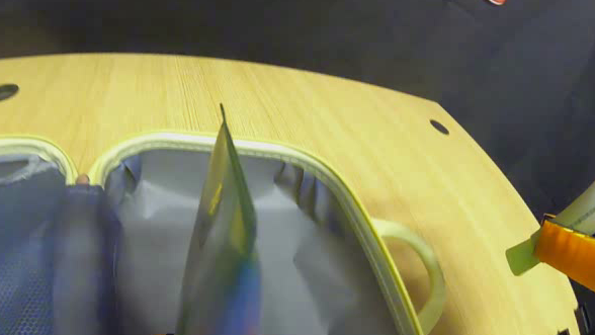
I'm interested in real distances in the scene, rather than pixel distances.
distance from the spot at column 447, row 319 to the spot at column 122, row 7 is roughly 25.7 inches
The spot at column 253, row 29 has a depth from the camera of 20.7 inches.
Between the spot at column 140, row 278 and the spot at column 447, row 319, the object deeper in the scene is the spot at column 447, row 319.
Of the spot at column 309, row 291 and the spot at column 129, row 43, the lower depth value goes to the spot at column 309, row 291.
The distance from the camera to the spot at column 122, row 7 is 15.5 inches.
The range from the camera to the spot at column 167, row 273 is 8.8 inches.
